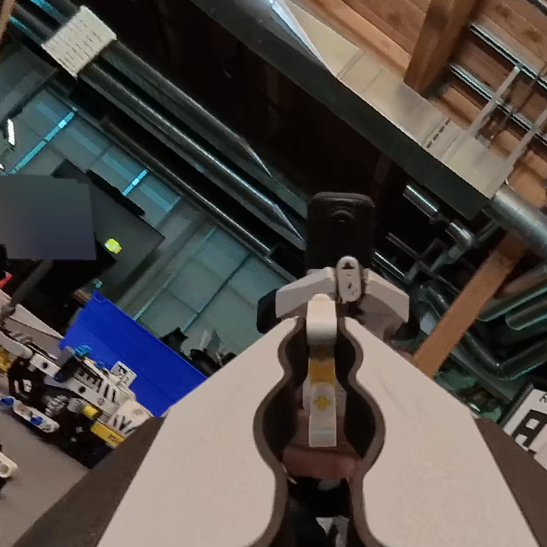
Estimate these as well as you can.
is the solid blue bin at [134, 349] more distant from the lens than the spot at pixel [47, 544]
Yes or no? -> yes
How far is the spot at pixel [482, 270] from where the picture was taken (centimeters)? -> around 333.3 cm
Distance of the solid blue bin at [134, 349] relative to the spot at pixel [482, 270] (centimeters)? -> around 307.5 cm
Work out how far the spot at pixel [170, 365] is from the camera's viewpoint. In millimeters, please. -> around 701 mm
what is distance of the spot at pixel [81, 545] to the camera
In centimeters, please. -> around 6.8 cm
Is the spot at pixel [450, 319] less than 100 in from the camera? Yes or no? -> no
